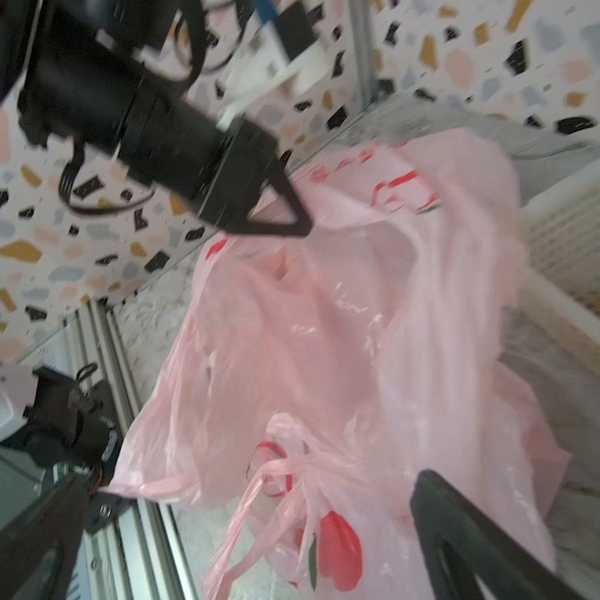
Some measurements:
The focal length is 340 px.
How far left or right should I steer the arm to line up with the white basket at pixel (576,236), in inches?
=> 12.7 in right
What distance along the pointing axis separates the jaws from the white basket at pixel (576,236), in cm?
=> 26.5 cm
